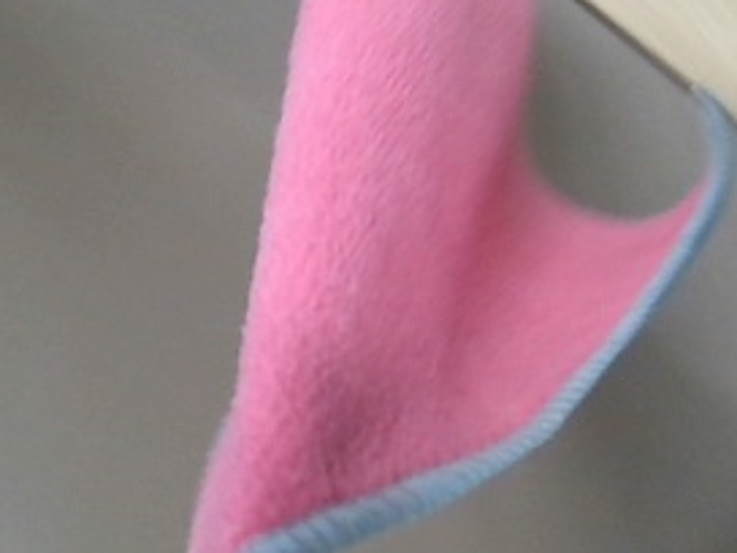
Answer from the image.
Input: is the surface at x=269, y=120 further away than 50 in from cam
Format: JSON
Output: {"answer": false}
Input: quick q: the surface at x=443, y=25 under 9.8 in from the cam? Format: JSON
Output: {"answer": true}
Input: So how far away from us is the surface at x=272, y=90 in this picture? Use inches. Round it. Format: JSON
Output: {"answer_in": 21}
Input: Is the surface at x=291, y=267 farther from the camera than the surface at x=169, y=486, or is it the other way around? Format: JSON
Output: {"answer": "surface at x=169, y=486"}
